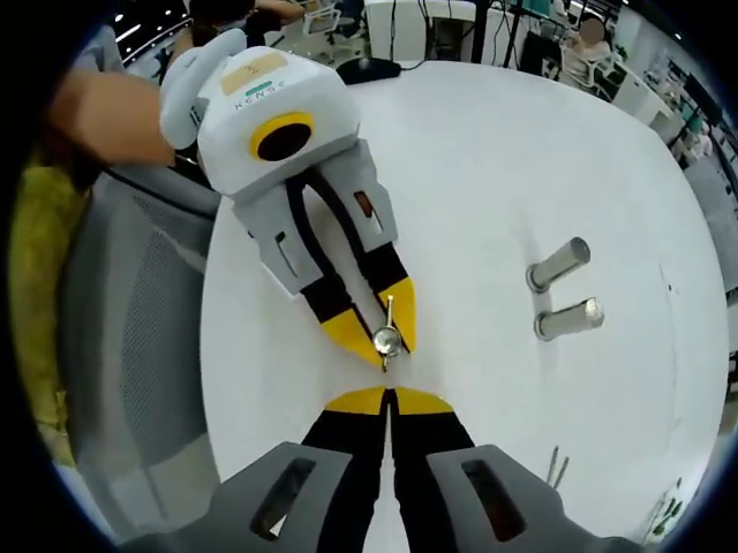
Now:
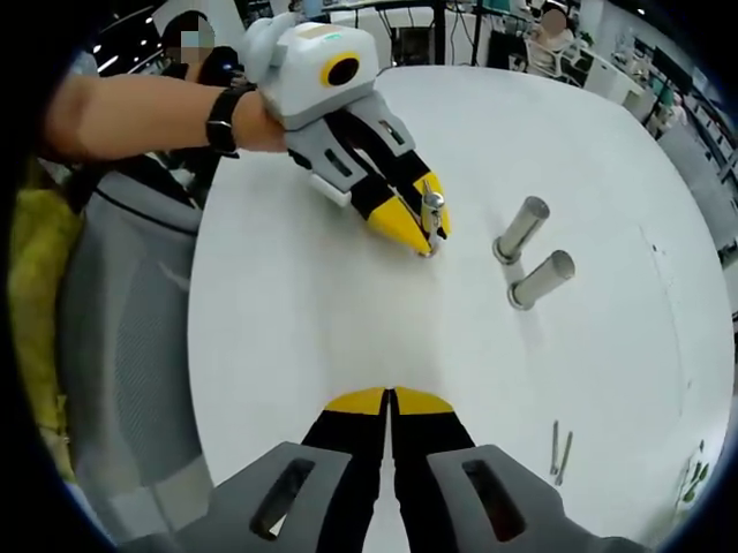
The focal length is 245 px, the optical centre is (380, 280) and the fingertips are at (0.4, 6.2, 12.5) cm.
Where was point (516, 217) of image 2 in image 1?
[557, 254]
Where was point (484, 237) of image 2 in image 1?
[519, 262]
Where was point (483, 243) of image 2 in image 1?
[517, 268]
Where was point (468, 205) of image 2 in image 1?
[506, 226]
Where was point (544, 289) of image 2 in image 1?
[572, 329]
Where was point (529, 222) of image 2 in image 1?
[569, 263]
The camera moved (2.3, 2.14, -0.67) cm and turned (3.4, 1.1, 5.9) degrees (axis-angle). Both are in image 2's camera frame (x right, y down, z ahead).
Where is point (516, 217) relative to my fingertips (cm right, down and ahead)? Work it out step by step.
In image 1: (557, 254)
Lens distortion: significant, but it mostly cancels in the depth
Without the rotation = (557, 254) rotated by (-3.4, -1.1, -5.9) degrees = (546, 251)
Disparity in y = 251 - 217 = 34 px
Pixels from centre = 251 - 280 = -29 px
Depth = (focal length × move down - pixels from centre × move ahead) / disparity = (245 × 2.14 - (-29) × (-0.67)) / 34 = (524.3 - 19.43) / 34 = 504.87 / 34 = 14.8 cm
Right of the camera ≈ 9.4 cm
Down from the camera ≈ -4.4 cm
From the fingertips = (right, down, depth) - fingertips = (9.4, -4.4, 14.8) - (0.4, 6.2, 12.5) = (9.0, -10.6, 2.3) cm
Between the fingers? no
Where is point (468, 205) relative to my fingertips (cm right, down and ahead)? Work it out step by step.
In image 1: (506, 226)
Lens distortion: too large to triangulate
Depth by eye ≈ 20.7 cm
Right of the camera ≈ 8.1 cm
Down from the camera ≈ -6.9 cm
From the fingertips = (right, down, depth) - fingertips = (8.1, -6.9, 20.7) - (0.4, 6.2, 12.5) = (7.7, -13.1, 8.2) cm
Between the fingers? no
